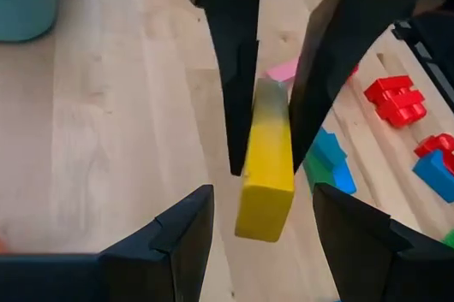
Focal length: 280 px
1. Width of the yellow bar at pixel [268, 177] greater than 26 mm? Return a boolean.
false
